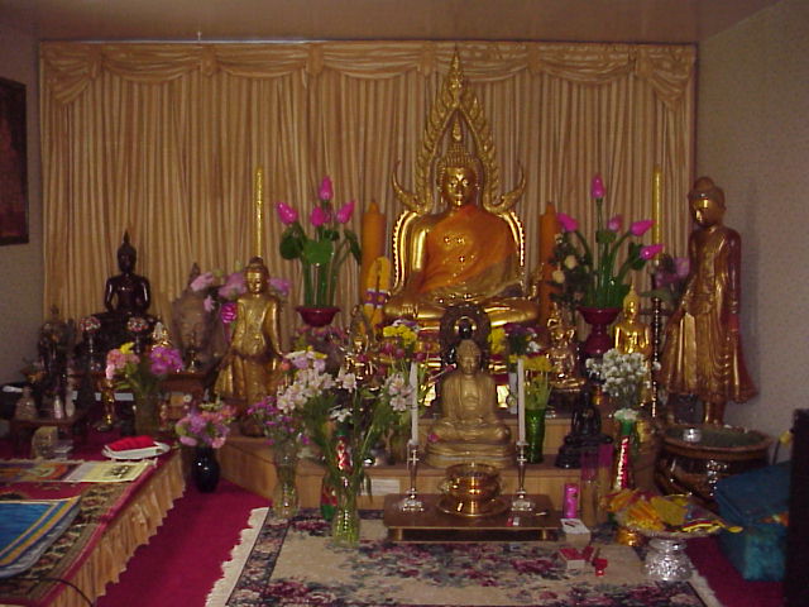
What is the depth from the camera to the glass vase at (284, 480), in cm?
449.6
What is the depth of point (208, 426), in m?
4.70
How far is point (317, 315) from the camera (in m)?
6.42
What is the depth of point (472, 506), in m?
4.18
